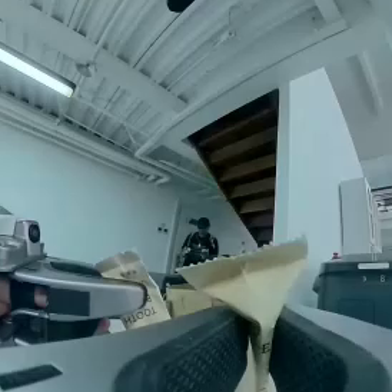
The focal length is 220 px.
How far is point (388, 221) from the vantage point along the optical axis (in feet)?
11.42

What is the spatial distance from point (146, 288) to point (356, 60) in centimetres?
443.0

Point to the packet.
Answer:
(252,291)

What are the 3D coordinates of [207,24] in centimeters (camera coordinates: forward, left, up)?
(135.1, -1.5, 123.0)

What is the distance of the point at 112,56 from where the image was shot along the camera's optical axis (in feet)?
5.84

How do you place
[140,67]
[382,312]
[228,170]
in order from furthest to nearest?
[228,170]
[140,67]
[382,312]

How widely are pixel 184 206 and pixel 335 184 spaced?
2735 millimetres

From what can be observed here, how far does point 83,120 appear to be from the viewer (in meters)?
2.92

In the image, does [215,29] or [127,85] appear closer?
[215,29]

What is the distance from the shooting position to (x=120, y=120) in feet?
8.84

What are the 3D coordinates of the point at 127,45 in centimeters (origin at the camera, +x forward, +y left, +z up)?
(166.2, 63.6, 124.4)

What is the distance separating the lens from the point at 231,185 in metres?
2.75

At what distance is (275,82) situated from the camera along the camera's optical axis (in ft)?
4.70

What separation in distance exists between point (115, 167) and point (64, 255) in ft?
4.62

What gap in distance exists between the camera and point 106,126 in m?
2.96

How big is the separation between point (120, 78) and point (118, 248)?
2.29m

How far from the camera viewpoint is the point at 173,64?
179.1 cm

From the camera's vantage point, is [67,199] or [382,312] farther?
[67,199]
